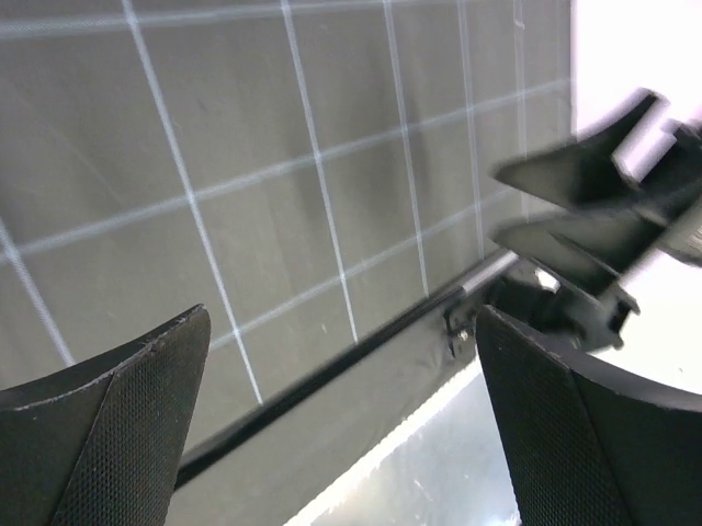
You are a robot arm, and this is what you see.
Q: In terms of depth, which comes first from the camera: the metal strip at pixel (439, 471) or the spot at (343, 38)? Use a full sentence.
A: In the depth comparison of the metal strip at pixel (439, 471) and the spot at (343, 38), the closer one is the spot at (343, 38).
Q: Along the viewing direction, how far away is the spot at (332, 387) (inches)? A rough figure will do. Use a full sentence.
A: The spot at (332, 387) has a depth from the camera of 16 inches.
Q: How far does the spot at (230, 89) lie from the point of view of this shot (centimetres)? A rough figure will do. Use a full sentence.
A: Relative to the camera, the spot at (230, 89) sits at a depth of 30 centimetres.
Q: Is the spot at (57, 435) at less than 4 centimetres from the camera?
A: No
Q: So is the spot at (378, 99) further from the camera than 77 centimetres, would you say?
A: No
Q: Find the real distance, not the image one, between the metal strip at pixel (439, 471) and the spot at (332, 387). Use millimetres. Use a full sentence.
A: Going straight from the metal strip at pixel (439, 471) to the spot at (332, 387) covers 247 millimetres.
